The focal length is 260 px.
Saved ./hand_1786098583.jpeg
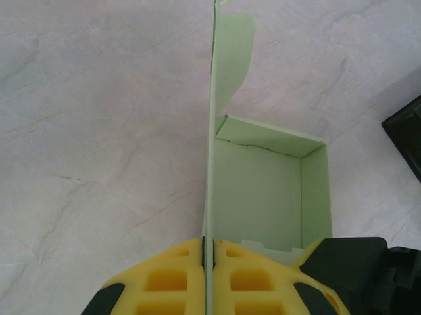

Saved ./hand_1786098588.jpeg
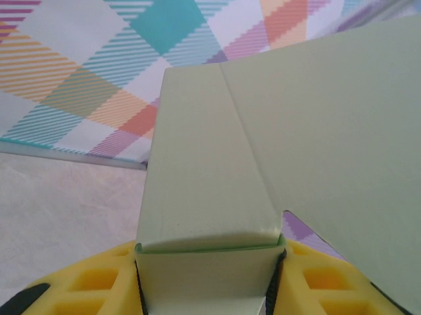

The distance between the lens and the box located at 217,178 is 8.1 centimeters.
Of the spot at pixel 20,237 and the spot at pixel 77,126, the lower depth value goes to the spot at pixel 20,237.
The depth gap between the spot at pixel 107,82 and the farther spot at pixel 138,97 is 7.3 centimeters.
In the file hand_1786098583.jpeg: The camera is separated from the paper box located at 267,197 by 25.4 centimeters.
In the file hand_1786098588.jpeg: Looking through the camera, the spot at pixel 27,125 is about 39.9 centimeters away.
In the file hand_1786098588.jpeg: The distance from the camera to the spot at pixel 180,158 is 8.8 centimeters.
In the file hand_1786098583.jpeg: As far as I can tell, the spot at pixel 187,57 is 27.9 centimeters from the camera.
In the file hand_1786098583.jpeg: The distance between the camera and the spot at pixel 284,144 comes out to 26.5 centimeters.
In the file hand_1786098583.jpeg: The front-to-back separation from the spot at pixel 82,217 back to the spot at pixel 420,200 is 8.4 centimeters.
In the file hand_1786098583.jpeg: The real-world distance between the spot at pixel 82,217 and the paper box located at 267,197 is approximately 17.1 centimeters.
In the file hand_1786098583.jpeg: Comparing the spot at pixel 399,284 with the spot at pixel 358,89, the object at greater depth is the spot at pixel 358,89.
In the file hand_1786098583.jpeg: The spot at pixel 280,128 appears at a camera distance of 25.1 centimeters.
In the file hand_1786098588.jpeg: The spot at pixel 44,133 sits 43.3 centimeters from the camera.
